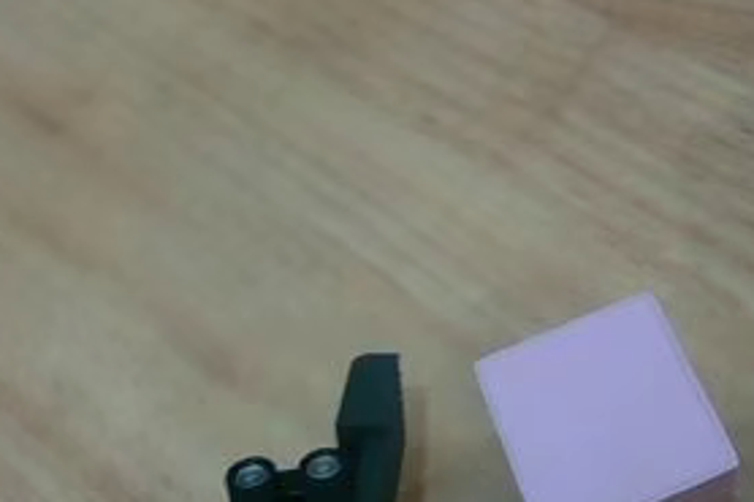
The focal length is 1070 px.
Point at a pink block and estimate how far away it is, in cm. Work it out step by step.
Pixel: (606, 457)
Edges: (507, 458), (697, 378)
Span in pixels = √((697 - 507)² + (458 - 378)²) = 206 px
Real span ≈ 3.0 cm
Distance from the camera = focal length · real span / span in pixels = 1070 · 3.0 / 206 = 15.6 cm
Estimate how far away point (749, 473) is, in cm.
17.8
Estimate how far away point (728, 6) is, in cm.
23.6
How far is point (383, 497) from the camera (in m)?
0.146
